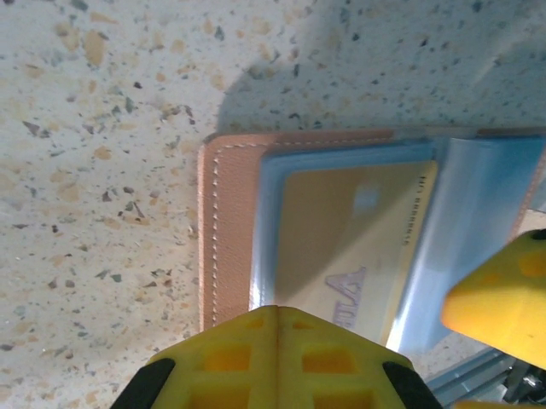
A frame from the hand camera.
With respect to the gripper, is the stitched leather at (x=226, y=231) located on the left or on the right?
For the stitched leather at (x=226, y=231), it's left.

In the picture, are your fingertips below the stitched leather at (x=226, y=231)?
Yes.

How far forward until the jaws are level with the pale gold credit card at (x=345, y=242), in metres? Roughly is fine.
0.02 m from the fingertips.

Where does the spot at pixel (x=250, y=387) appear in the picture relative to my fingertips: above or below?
In the picture, the spot at pixel (x=250, y=387) is below the fingertips.

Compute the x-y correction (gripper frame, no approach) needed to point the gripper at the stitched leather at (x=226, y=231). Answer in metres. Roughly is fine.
It's 0.01 m to the left and 0.03 m up.

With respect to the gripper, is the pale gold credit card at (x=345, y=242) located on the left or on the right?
From what I can see, right.

